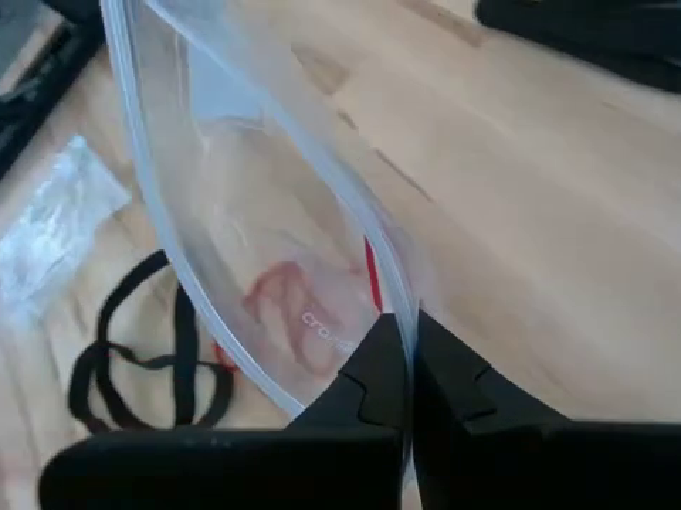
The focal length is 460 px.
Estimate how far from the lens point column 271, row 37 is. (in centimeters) 36.8 centimeters.
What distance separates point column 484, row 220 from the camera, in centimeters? 23.3 centimeters.
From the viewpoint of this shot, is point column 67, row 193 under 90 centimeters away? Yep.
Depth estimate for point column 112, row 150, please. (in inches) 17.4 inches.
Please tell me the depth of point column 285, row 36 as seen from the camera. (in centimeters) 35.8 centimeters.
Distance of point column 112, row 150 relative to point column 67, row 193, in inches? 2.7 inches.
